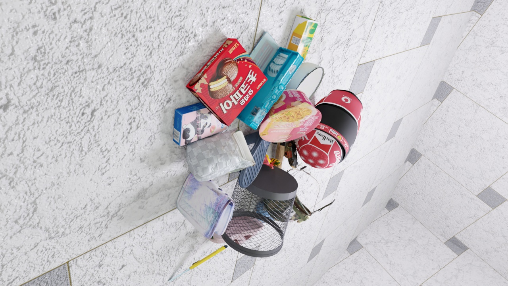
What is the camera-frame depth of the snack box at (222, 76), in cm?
85.3
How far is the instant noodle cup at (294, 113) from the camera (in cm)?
101.8
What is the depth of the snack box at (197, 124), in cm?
89.5
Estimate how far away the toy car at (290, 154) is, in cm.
132.2
